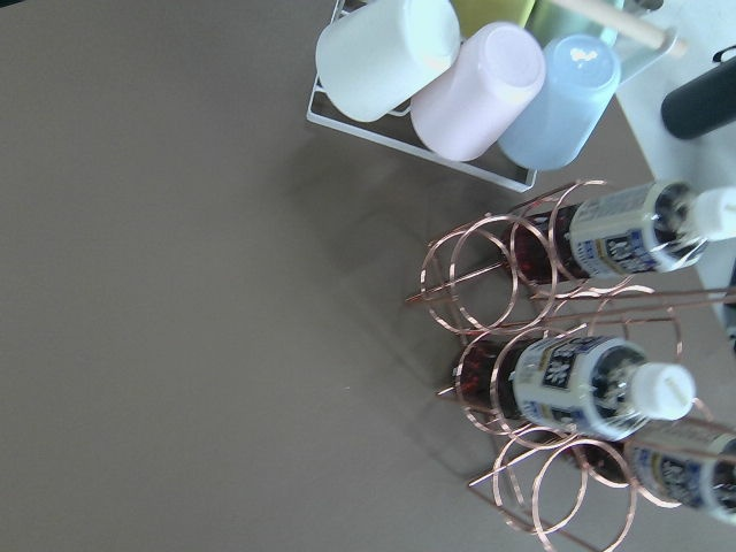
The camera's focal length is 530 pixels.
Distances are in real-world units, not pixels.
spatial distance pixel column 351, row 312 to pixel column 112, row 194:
21.6 centimeters
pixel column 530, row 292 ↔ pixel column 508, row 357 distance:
11.3 centimeters
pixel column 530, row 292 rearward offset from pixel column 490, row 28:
16.8 centimeters
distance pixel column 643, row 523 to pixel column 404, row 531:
24.5 centimeters
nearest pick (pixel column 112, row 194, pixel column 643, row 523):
pixel column 112, row 194
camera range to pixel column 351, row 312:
46.6 centimeters
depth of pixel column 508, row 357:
42.0 centimeters
